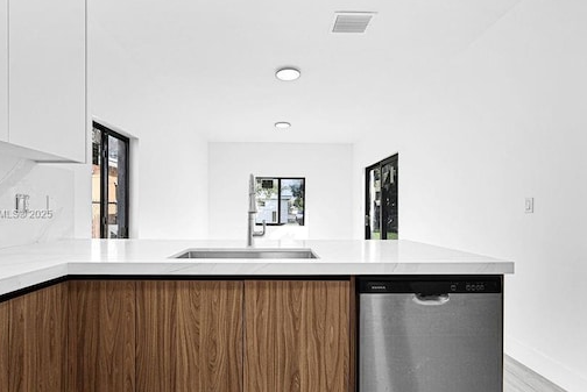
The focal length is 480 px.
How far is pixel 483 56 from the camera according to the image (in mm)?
4043

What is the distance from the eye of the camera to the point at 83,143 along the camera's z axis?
2.19 metres

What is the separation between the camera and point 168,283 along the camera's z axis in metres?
1.63

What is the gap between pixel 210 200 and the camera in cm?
955

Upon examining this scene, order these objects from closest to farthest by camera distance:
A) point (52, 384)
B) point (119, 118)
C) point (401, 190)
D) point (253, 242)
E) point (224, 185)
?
1. point (52, 384)
2. point (253, 242)
3. point (119, 118)
4. point (401, 190)
5. point (224, 185)

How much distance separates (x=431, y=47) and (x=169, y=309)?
11.4 ft

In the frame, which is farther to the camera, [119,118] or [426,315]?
[119,118]

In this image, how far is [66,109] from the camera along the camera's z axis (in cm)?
202

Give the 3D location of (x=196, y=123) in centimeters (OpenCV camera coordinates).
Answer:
(-151, -112, 749)

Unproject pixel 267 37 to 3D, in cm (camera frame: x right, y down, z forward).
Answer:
(-21, -127, 394)

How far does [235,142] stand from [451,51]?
5.76 meters

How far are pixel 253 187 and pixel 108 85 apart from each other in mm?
1993

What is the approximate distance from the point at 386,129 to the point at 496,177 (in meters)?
3.50

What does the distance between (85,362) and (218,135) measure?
736cm

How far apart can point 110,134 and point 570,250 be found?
356cm

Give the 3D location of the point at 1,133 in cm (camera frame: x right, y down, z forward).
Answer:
(-97, -21, 157)

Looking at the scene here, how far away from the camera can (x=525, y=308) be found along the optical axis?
11.1 ft

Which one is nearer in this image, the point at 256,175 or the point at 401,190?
the point at 401,190

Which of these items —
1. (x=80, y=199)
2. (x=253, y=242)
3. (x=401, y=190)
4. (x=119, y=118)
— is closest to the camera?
(x=253, y=242)

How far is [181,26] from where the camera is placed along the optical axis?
3.71m

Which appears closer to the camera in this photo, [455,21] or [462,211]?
[455,21]

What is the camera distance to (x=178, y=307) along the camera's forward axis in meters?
1.63

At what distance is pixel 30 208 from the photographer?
234 centimetres
